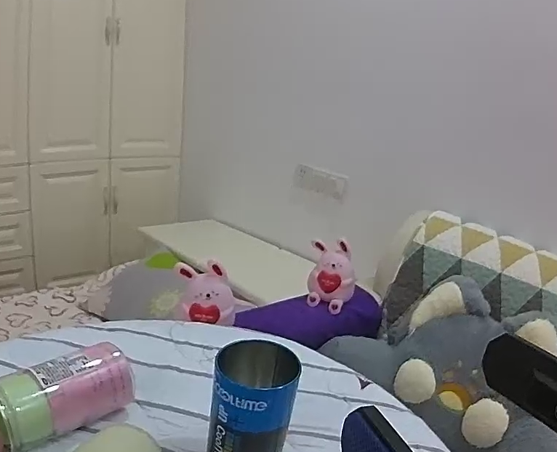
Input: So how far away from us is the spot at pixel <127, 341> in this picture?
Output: That's 0.52 meters.
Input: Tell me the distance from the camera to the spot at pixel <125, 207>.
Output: Approximately 2.14 meters.
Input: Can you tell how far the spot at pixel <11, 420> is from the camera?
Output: Close to 0.28 meters.
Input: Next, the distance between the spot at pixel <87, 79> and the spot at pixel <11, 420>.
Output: My estimate is 1.91 meters.
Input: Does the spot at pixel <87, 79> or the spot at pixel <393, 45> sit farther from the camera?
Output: The spot at pixel <87, 79>, by depth.
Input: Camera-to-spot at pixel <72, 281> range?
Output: It's roughly 2.03 meters from the lens.
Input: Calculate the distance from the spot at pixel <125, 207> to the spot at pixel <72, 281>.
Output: approx 0.46 meters
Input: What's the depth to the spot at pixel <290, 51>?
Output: Maybe 1.65 meters.
